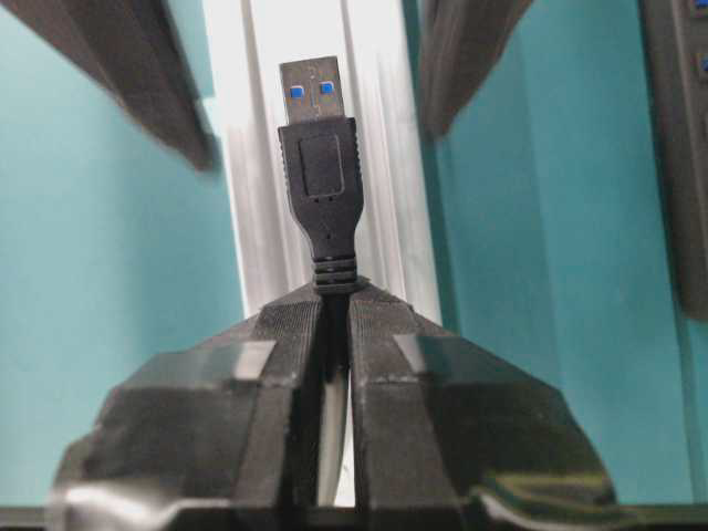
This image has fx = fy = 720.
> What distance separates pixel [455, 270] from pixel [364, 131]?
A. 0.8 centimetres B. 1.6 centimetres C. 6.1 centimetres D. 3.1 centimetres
C
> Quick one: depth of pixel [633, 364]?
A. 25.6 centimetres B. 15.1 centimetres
A
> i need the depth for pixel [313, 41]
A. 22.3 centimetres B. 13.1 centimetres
A
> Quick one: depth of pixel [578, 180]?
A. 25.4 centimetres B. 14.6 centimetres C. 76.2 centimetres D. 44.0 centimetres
A
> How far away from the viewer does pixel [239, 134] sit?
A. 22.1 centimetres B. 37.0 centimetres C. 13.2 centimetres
A
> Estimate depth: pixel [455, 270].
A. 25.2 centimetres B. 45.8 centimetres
A
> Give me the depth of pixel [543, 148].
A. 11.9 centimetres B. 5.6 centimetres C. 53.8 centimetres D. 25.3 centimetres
D
